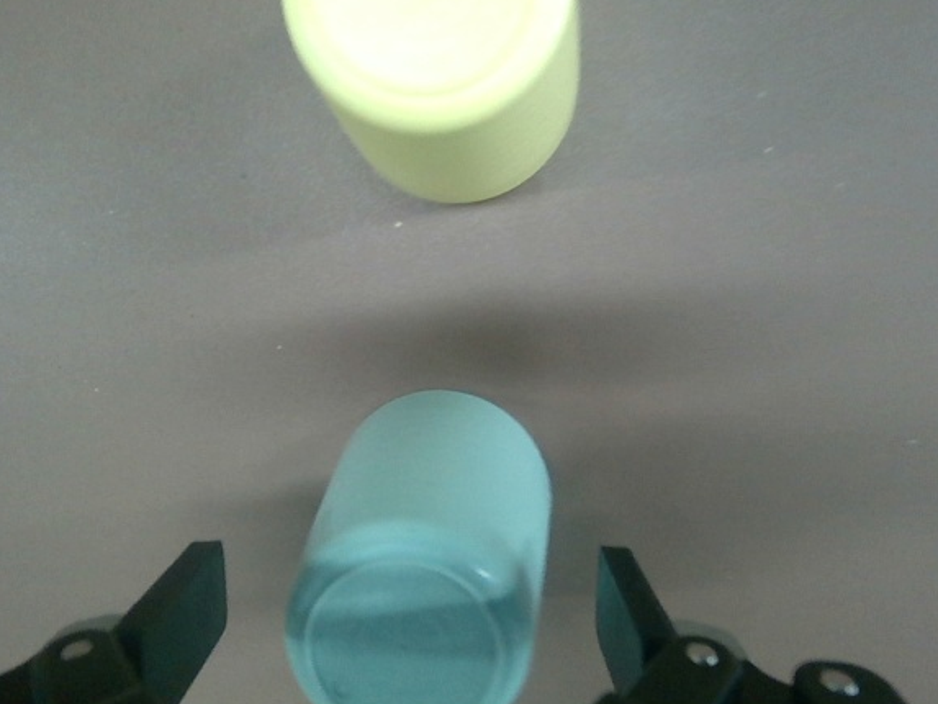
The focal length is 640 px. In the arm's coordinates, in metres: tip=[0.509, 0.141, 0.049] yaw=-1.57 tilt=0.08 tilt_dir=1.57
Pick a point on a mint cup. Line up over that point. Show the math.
Mint cup: at (423, 567)
Where the gripper would land: (417, 562)
Offset right in the picture: about 0.006 m
Offset up in the picture: about 0.014 m
Picture right, in the arm's axes = (cos(yaw), sin(yaw)) = (cos(-1.57), sin(-1.57)) = (0.001, -1.000)
Picture up, in the arm's axes = (-sin(yaw), cos(yaw)) = (1.000, 0.001)
Move = offset right * picture right + offset up * picture up = 0.006 * (0.001, -1.000) + 0.014 * (1.000, 0.001) = (0.014, -0.006) m
New position = tip + move = (0.509, 0.141) + (0.014, -0.006) = (0.523, 0.135) m
Length of the move = sqrt(0.014^2 + (-0.006)^2) = 0.015 m
Lined up before moving (within 0.02 m)? 0.015 < 0.02, so yes
